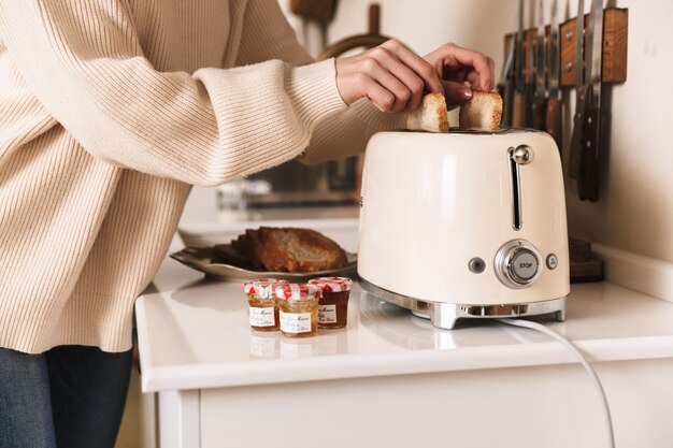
Give the depth of the kitchen knife seen at (530, 81) relative to the camera.
1: 0.9m 2: 1.9m 3: 4.2m 4: 9.2m
2
Please estimate how far the toaster lever seen at (516, 181) lies from point (227, 372).
0.4m
Depth to point (227, 372), please.
1: 1.8m 2: 1.3m
2
What's the straight distance from the kitchen knife seen at (530, 81) over to the cream retro toaster seen at (466, 224)?
1: 0.4m 2: 0.6m
2
